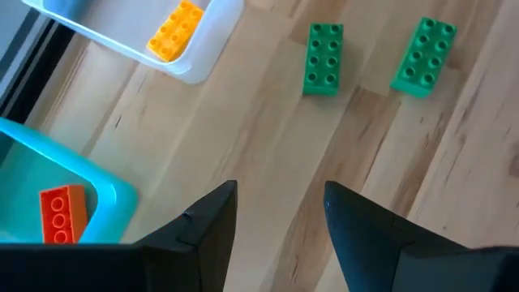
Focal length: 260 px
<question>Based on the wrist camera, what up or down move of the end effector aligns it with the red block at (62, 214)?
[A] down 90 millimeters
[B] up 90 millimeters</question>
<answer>A</answer>
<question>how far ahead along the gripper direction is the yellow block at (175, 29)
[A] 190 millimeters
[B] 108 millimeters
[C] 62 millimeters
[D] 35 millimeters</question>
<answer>A</answer>
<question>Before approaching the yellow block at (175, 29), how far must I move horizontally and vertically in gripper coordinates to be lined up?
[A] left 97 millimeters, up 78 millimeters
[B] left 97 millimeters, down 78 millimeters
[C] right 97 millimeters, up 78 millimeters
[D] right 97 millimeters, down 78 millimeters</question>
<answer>A</answer>
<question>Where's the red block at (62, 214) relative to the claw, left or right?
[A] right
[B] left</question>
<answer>B</answer>
